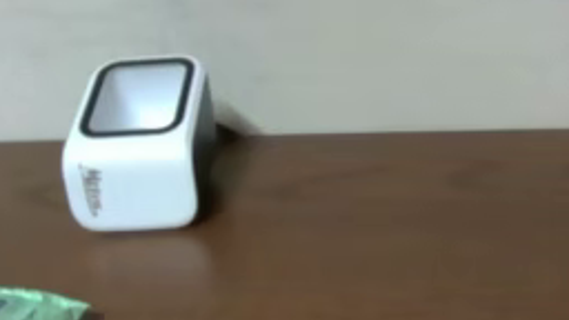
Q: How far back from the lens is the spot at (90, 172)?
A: Maybe 497 millimetres.
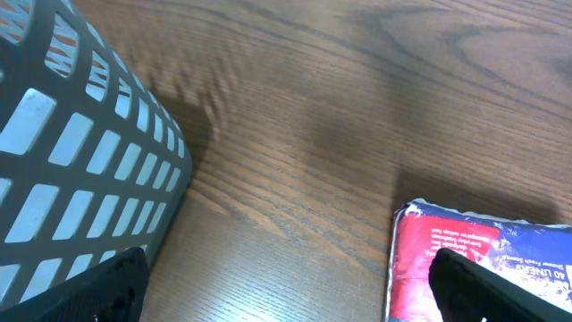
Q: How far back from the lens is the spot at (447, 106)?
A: Maybe 290 millimetres.
